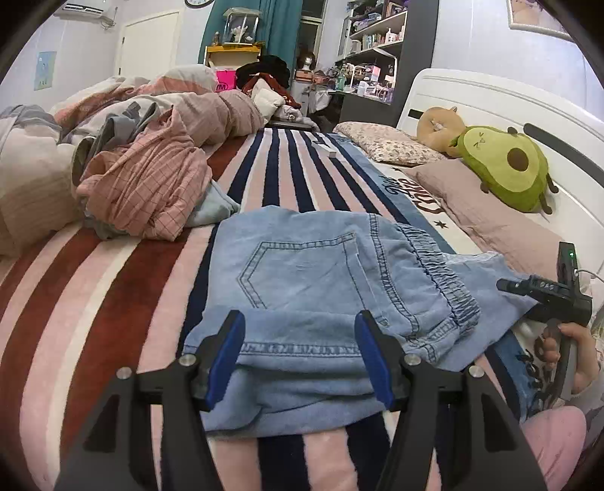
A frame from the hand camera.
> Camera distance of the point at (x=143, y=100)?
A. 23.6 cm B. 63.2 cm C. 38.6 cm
C. 38.6 cm
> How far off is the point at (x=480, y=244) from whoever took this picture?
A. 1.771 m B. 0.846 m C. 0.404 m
C. 0.404 m
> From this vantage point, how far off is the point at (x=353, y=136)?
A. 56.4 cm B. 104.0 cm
B. 104.0 cm
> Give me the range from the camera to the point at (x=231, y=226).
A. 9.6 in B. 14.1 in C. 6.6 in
A. 9.6 in
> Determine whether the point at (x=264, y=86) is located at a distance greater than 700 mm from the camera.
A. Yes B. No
A. Yes
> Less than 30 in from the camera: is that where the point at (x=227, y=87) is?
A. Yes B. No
B. No
